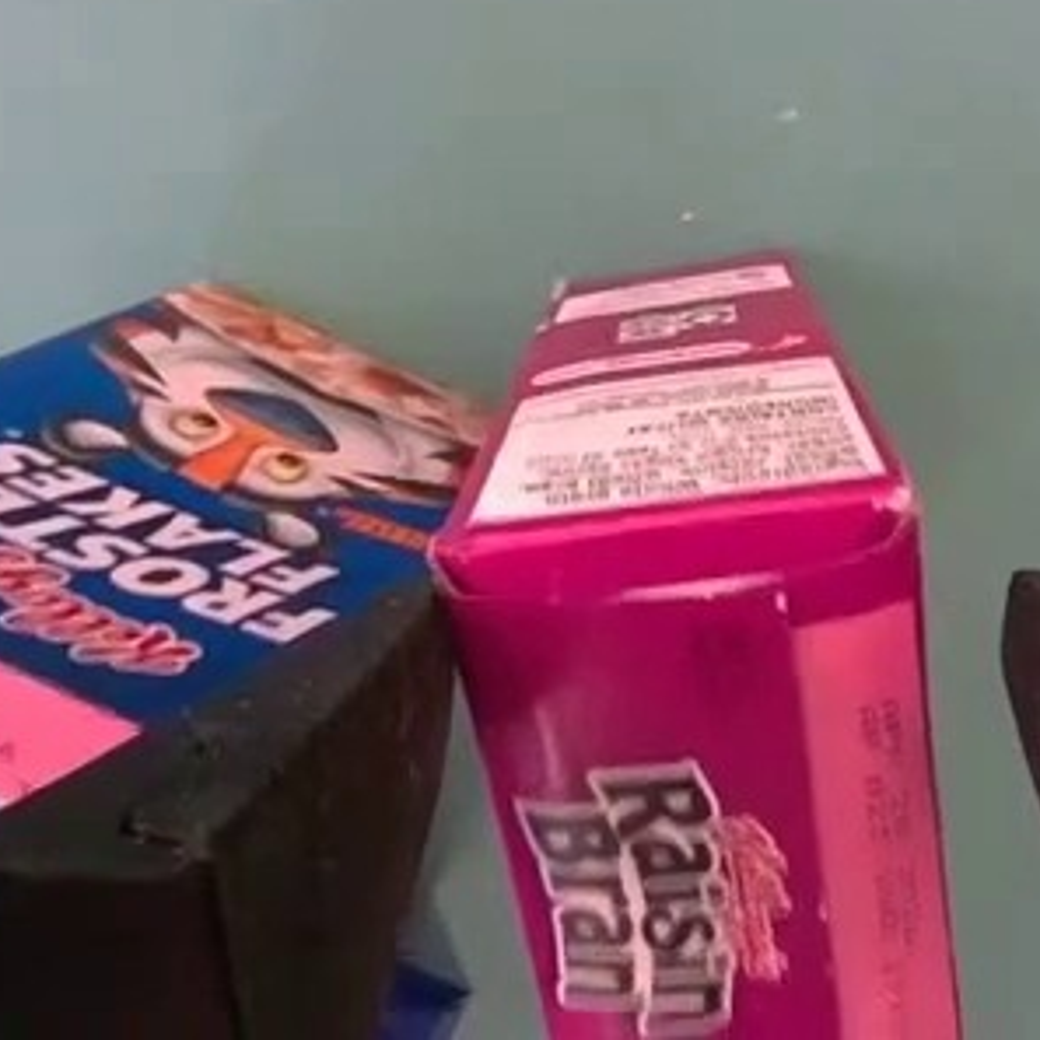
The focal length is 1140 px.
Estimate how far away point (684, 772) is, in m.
0.098
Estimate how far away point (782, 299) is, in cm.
16.2
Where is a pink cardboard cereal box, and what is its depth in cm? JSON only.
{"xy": [677, 551], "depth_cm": 9.5}
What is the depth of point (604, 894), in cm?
10.3
